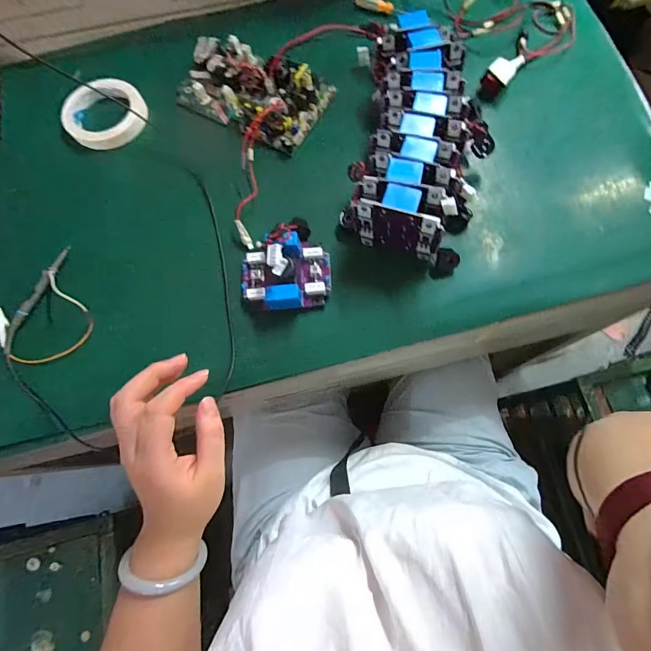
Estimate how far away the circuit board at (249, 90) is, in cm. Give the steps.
Endpoints: (194, 46), (326, 108)
Actual size ≈ 19.6 cm
Size in pixels = √((326 - 194)² + (108 - 46)²) = 146 px
Focal length ≈ 380 px
Depth = focal length × actual size / size in pixels = 380 × 19.6 / 146 = 51.0 cm
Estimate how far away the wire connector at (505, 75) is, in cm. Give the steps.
Endpoints: (520, 54), (485, 99)
Actual size ≈ 7.9 cm
Size in pixels = √((520 - 485)² + (99 - 54)²) = 57 px
Depth = focal length × actual size / size in pixels = 380 × 7.9 / 57 = 52.7 cm
